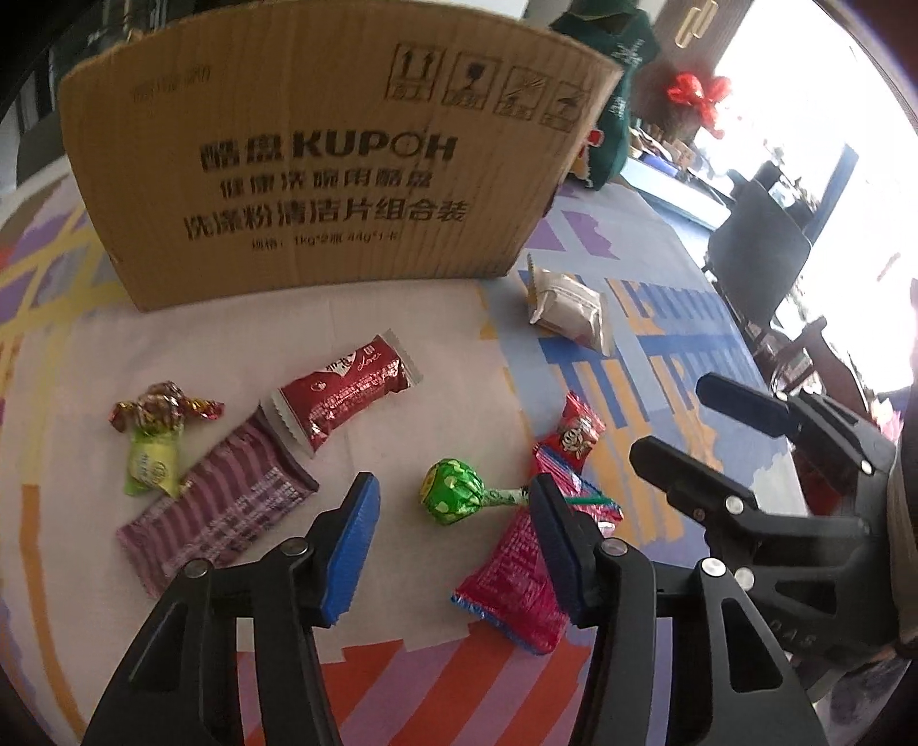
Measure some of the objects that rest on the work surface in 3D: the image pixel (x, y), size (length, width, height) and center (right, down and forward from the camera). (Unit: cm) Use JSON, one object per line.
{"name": "small red wrapped candy", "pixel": [317, 403], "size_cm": [6.0, 3.2, 1.9], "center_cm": [-4.9, 0.7, 14.7]}
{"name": "small red wrapped candy", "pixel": [579, 428], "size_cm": [3.8, 2.6, 1.6], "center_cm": [5.8, 2.9, 16.8]}

